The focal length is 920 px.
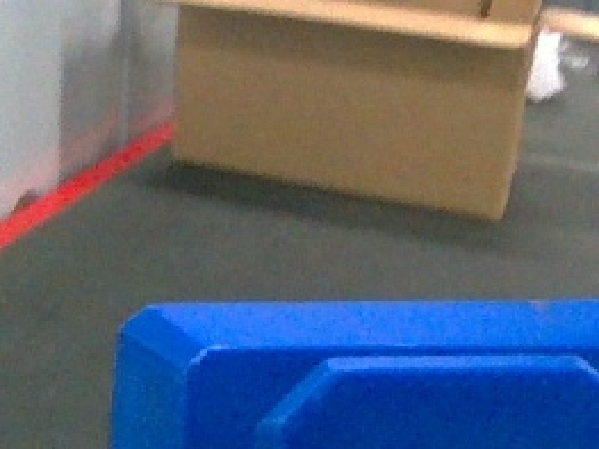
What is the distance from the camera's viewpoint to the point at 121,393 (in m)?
0.072

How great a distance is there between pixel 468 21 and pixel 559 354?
1.094 meters

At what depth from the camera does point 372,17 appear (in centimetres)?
107.8

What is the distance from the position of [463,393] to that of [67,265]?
0.914 metres

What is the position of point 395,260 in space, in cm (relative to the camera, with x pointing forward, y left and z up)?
(104.3, -10.8, -4.2)

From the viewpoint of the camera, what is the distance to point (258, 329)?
71 millimetres

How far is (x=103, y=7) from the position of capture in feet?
4.003

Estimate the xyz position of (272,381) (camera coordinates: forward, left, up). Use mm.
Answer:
(68, 2, -12)

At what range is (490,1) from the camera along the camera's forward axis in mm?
1147

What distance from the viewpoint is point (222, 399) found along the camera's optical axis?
6.7 centimetres

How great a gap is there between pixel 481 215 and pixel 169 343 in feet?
3.858

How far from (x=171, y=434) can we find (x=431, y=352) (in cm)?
2.0

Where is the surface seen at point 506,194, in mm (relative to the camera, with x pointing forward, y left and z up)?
(1216, -273, 38)

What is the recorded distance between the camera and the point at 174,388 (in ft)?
0.221

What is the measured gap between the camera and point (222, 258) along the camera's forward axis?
999mm

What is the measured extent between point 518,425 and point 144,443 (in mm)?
28

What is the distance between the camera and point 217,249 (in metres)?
1.027
